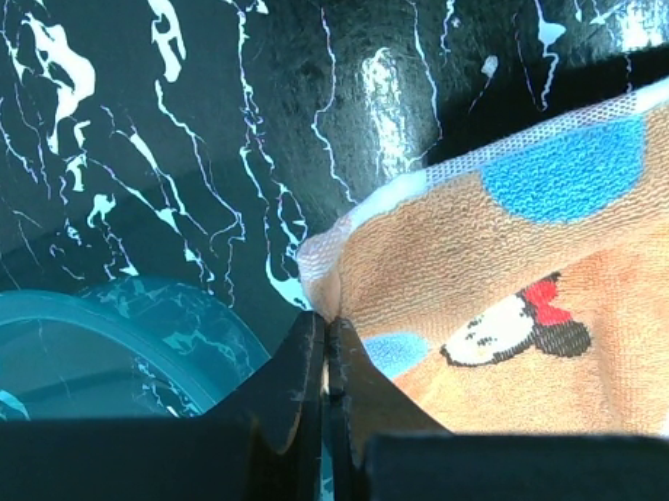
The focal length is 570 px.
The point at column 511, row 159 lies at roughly 0.145 m from the camera.
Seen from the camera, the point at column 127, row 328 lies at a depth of 0.183 m.
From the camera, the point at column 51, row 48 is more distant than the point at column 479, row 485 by 0.199 m.
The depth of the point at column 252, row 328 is 0.268 m.
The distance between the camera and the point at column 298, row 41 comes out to 0.206 m.
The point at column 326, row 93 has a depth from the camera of 0.212 m.
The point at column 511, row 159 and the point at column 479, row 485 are 0.120 m apart.
